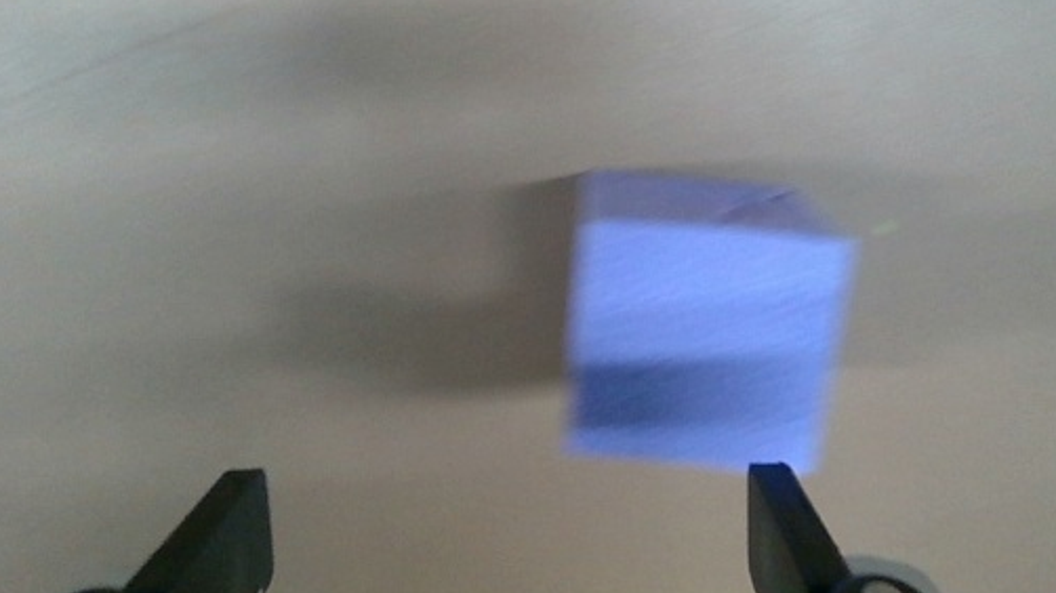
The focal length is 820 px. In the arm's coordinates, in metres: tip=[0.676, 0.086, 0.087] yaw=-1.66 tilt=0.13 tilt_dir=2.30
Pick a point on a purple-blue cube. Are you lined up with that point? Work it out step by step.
Purple-blue cube: at (712, 282)
Where the gripper would land: (552, 312)
Error right in the image ≈ 0.042 m
Error up in the image ≈ 0.031 m
Image right, in the arm's axes = (cos(yaw), sin(yaw)) = (cos(-1.66), sin(-1.66)) = (-0.089, -0.996)
Image up, in the arm's axes = (-sin(yaw), cos(yaw)) = (0.996, -0.089)
Move = error right * image right + error up * image up = 0.042 * (-0.089, -0.996) + 0.031 * (0.996, -0.089) = (0.027, -0.045) m
Target = tip + move = (0.676, 0.086) + (0.027, -0.045) = (0.703, 0.041) m
Distance to move = sqrt(0.027^2 + (-0.045)^2) = 0.052 m
Lined up (within 0.02 m)? 0.052 >= 0.02, so no
